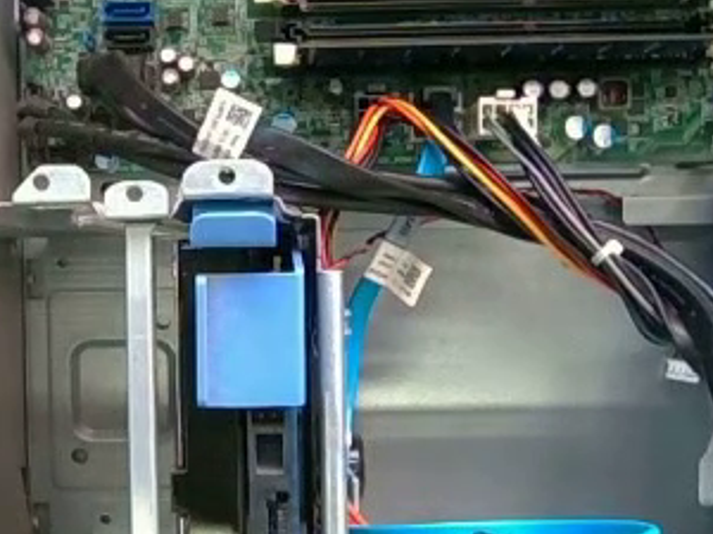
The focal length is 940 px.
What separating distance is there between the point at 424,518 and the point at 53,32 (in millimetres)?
217

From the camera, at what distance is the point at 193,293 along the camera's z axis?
7.15 inches

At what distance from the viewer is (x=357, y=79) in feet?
1.05

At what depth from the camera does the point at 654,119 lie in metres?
0.33

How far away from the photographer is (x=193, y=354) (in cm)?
18.3

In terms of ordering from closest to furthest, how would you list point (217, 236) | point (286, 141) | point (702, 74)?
point (217, 236)
point (286, 141)
point (702, 74)

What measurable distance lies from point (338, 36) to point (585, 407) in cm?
15.9

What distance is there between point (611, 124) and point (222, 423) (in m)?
0.20

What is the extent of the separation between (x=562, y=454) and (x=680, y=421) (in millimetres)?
44

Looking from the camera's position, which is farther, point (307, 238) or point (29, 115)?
point (29, 115)

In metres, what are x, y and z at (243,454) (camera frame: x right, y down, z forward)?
(-0.023, 0.038, 0.187)

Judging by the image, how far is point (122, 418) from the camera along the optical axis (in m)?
0.33

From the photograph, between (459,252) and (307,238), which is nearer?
(307,238)

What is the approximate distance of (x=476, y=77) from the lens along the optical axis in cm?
32.2

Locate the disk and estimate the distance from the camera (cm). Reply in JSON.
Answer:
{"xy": [250, 399], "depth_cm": 18.2}

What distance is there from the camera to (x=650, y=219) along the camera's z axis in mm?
339

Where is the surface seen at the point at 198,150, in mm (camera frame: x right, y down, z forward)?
(-43, -32, 254)

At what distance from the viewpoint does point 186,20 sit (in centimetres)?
31.7
